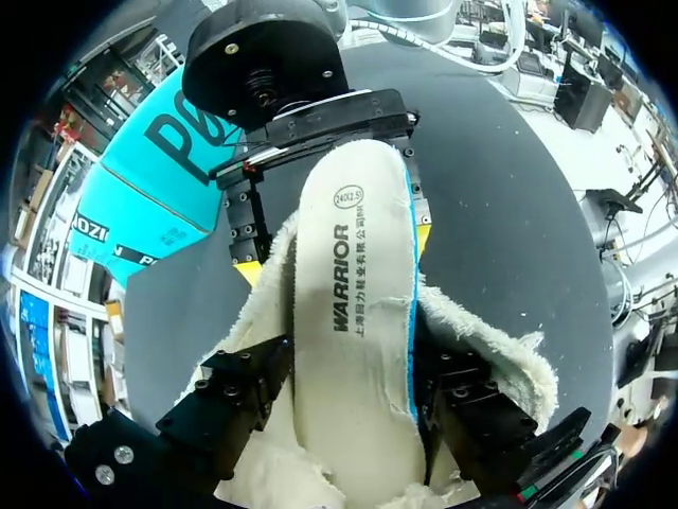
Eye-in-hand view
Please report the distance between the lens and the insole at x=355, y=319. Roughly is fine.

10cm

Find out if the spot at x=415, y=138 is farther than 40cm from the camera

No

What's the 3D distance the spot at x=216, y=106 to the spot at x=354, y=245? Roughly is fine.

10cm

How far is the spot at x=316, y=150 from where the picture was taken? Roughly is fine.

12cm

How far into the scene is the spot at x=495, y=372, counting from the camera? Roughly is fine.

6cm

